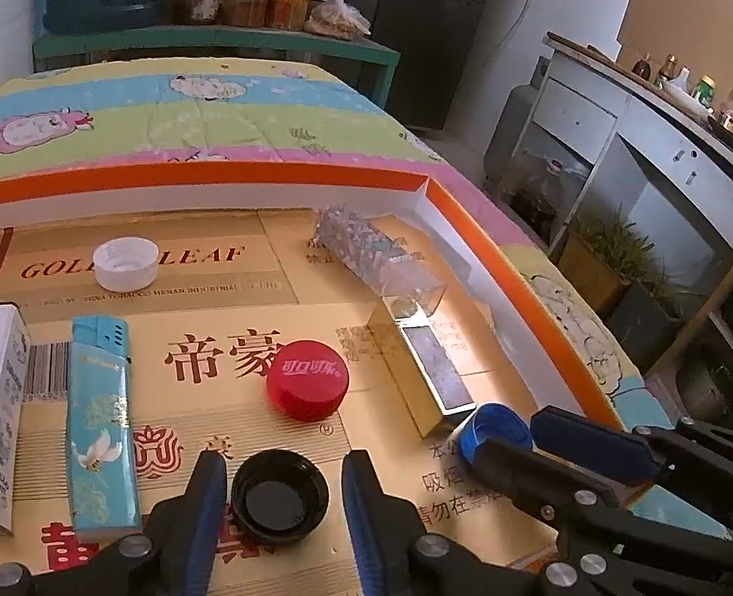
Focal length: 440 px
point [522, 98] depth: 1.52 metres
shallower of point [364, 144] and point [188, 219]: Point [188, 219]
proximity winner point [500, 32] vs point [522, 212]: Point [522, 212]
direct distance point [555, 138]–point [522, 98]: 0.33 metres
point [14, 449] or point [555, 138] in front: Point [14, 449]
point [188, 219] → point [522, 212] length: 1.47 metres
